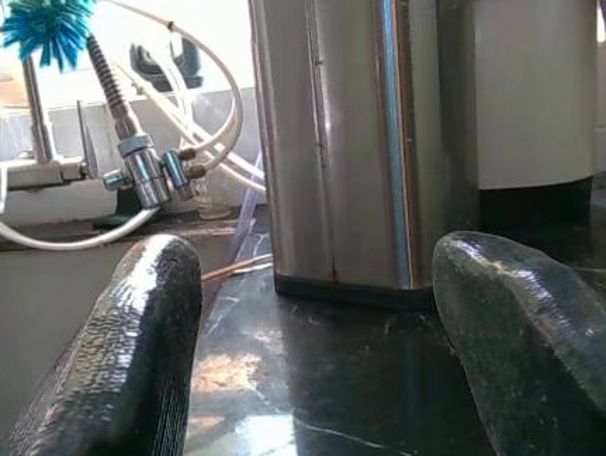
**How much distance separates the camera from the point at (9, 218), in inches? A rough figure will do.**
Looking through the camera, the point at (9, 218) is about 22in away.

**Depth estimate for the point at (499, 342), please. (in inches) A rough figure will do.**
From the viewpoint of this photo, the point at (499, 342) is 3in away.

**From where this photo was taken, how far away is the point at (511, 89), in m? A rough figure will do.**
The distance from the camera to the point at (511, 89) is 0.42m.

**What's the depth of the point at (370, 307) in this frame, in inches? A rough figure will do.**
Seen from the camera, the point at (370, 307) lies at a depth of 13in.

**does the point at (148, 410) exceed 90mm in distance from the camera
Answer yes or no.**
No.

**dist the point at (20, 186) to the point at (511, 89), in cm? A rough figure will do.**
The point at (20, 186) and the point at (511, 89) are 46cm apart.

